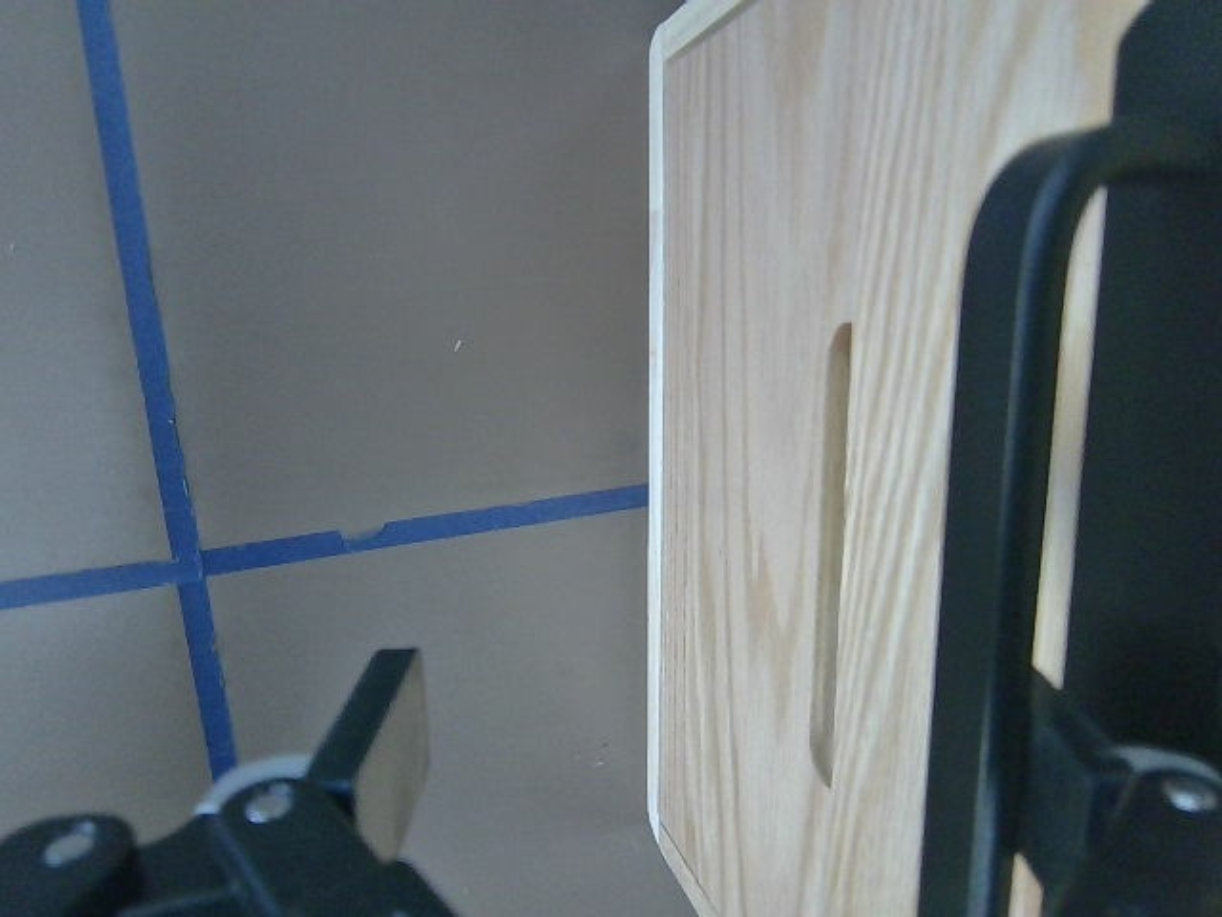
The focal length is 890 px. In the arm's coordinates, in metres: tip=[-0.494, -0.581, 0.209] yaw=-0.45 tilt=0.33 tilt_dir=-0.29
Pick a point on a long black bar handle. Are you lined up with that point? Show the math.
Long black bar handle: at (1007, 574)
Spot straight below the gripper: (500, 477)
Error right in the picture ≈ 0.029 m
Error up in the picture ≈ 0.027 m, ignoring height (the point only appears below the landing spot because of the viewpoint)
Picture right, in the arm's axes = (cos(yaw), sin(yaw)) = (cos(-0.45), sin(-0.45)) = (0.900, -0.435)
Picture up, in the arm's axes = (-sin(yaw), cos(yaw)) = (0.435, 0.900)
Move = error right · picture right + error up · picture up = 0.029 · (0.900, -0.435) + 0.027 · (0.435, 0.900) = (0.038, 0.012) m
Goal = tip + move = (-0.494, -0.581) + (0.038, 0.012) = (-0.456, -0.569) m
Length of the move = √(0.038² + 0.012²) = 0.040 m
Lined up (within 0.02 m)? 0.040 ≥ 0.02, so no
